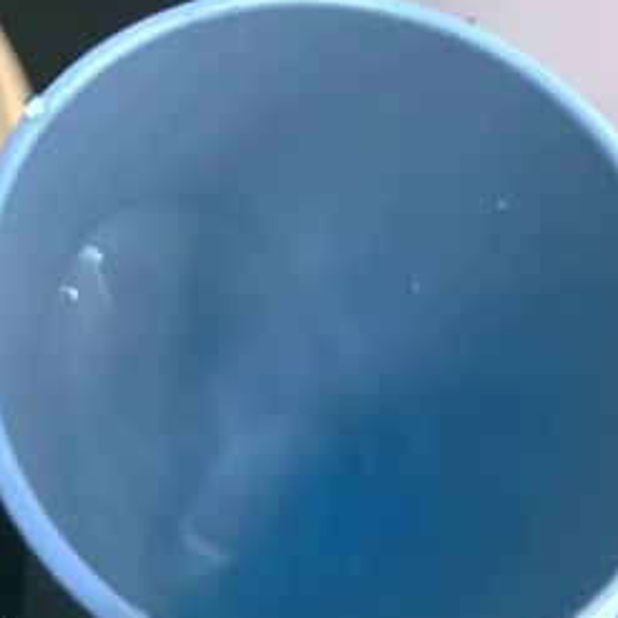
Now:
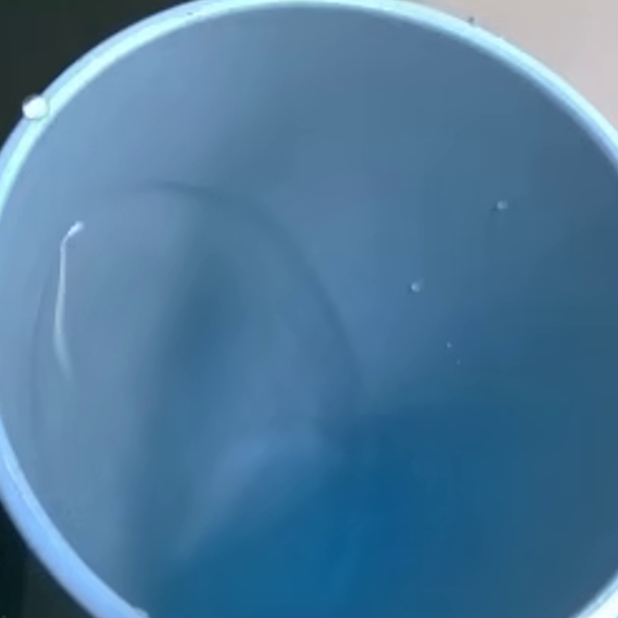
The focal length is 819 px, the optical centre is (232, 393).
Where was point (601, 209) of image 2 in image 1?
on the gripper
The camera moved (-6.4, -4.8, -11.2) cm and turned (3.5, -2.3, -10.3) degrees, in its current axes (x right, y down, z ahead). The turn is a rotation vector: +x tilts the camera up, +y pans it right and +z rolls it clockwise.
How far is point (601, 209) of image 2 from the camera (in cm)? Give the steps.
Same point in image 1: it moves with the camera, so can't triangulate
Depth by eye ~ 9.2 cm
